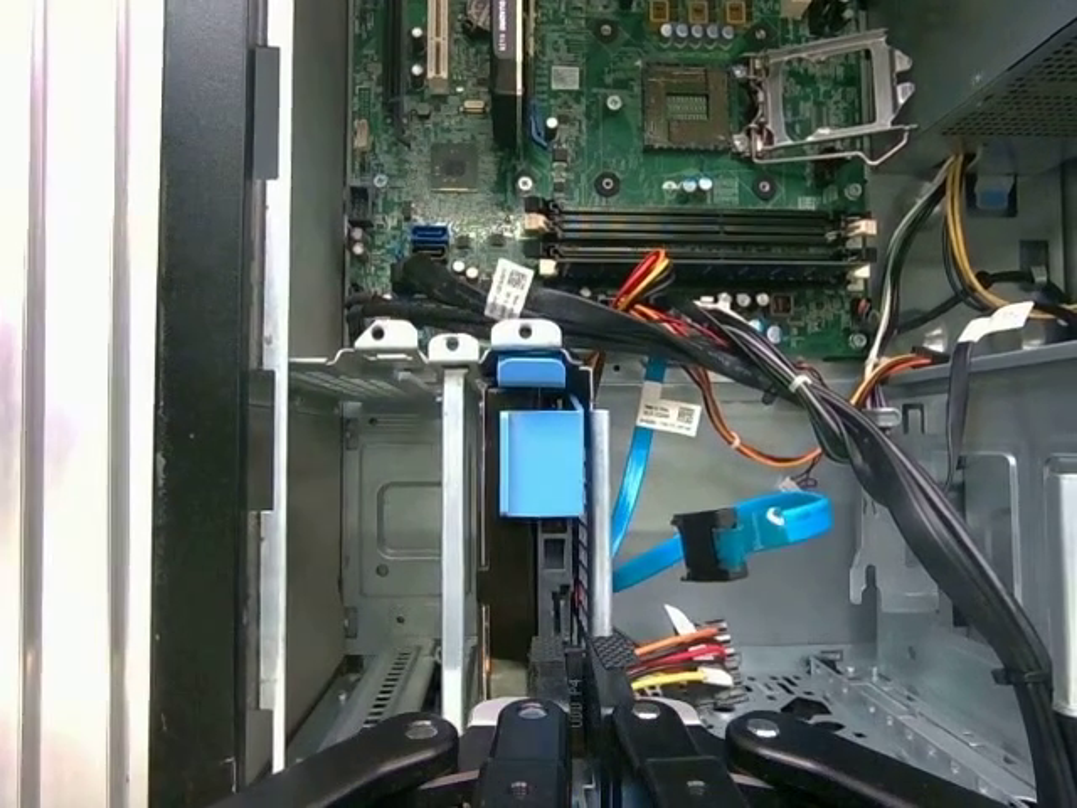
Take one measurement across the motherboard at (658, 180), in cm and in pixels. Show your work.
Real size ≈ 24.4 cm
Edges: (349, 180), (864, 180)
Size in pixels = 864 - 349 = 515 px
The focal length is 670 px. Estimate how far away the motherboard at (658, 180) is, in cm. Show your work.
Distance from the camera = focal length × real size / size in pixels = 670 × 24.4 / 515 = 31.7 cm
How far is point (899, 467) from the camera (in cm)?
22.3
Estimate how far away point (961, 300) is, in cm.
29.6
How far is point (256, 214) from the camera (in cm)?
15.2
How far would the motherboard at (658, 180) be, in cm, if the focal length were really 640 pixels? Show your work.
Distance from the camera = focal length × real size / size in pixels = 640 × 24.4 / 515 = 30.3 cm
